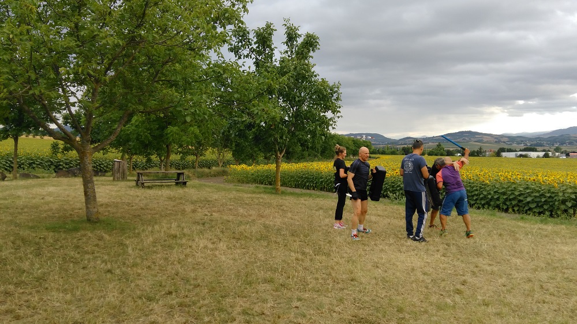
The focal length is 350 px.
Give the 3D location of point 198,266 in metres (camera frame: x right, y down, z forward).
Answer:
(-1.42, 1.64, 5.58)

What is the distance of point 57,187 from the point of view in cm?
1542

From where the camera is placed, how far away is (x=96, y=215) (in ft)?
26.3

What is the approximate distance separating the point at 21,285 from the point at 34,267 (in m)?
0.62

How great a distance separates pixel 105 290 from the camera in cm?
454

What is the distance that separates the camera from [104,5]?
6.53m

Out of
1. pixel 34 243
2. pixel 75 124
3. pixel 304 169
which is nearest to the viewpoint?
pixel 34 243

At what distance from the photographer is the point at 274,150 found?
15.0 metres

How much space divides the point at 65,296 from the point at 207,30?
527 centimetres

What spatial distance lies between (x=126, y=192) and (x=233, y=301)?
11.2 meters

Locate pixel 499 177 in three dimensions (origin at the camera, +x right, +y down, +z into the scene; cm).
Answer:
(756, 55, 1265)

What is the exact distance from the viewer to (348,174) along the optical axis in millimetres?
7332

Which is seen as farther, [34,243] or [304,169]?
[304,169]

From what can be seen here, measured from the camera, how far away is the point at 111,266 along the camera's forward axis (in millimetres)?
5438

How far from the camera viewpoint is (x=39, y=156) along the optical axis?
24641 mm

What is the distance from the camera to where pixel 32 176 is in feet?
66.3

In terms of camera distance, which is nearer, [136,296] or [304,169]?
[136,296]

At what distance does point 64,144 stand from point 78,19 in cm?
2177

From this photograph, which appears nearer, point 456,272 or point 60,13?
point 456,272

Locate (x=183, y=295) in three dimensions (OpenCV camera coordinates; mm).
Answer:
(-1326, 1682, 4457)

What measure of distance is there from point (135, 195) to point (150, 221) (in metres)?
5.21

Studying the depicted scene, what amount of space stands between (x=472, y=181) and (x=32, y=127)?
52.0ft

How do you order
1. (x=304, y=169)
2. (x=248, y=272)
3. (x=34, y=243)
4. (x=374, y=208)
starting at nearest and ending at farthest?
(x=248, y=272) < (x=34, y=243) < (x=374, y=208) < (x=304, y=169)
